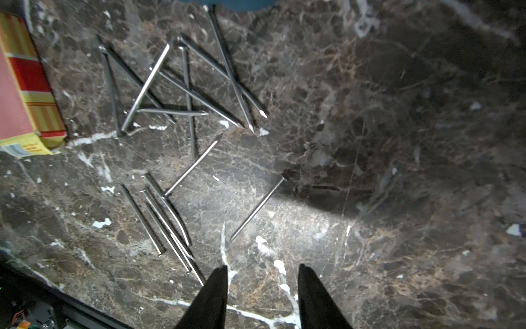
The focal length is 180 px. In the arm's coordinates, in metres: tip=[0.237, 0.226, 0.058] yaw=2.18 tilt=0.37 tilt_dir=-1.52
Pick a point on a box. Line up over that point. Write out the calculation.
Box: pixel (44, 128)
Spot straight below the gripper: (281, 224)
Offset right in the picture ≈ -0.211 m
Offset up in the picture ≈ 0.062 m
Picture right, in the arm's axes = (cos(yaw), sin(yaw)) = (cos(2.18), sin(2.18)) = (-0.572, 0.820)
Picture up, in the arm's axes = (-sin(yaw), cos(yaw)) = (-0.820, -0.572)
Move = offset right × picture right + offset up × picture up = -0.211 × (-0.572, 0.820) + 0.062 × (-0.820, -0.572) = (0.070, -0.208) m
Goal = tip + move = (0.237, 0.226) + (0.070, -0.208) = (0.307, 0.018) m
Length of the move = √(0.070² + (-0.208)²) = 0.219 m
Lined up already (within 0.02 m)? 0.219 ≥ 0.02, so no
